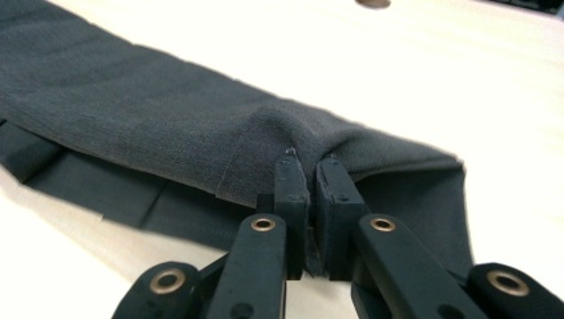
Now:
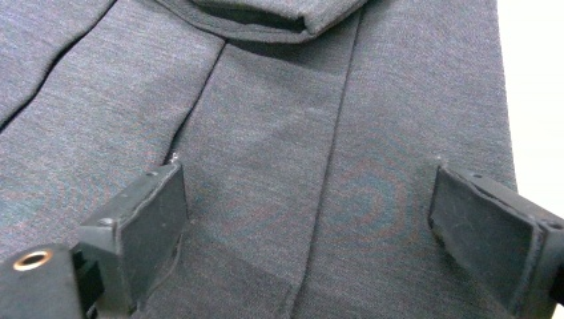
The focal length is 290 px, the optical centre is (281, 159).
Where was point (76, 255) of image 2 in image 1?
on the gripper
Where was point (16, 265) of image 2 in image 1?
on the gripper
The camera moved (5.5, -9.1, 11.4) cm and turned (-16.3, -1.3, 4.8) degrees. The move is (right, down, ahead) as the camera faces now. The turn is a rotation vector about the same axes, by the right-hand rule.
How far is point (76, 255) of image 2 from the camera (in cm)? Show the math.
Match in image 1: it moves with the camera, so can't triangulate
Estimated depth ≈ 6.1 cm
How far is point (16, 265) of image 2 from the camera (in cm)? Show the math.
Match in image 1: it moves with the camera, so can't triangulate
Estimated depth ≈ 5.5 cm
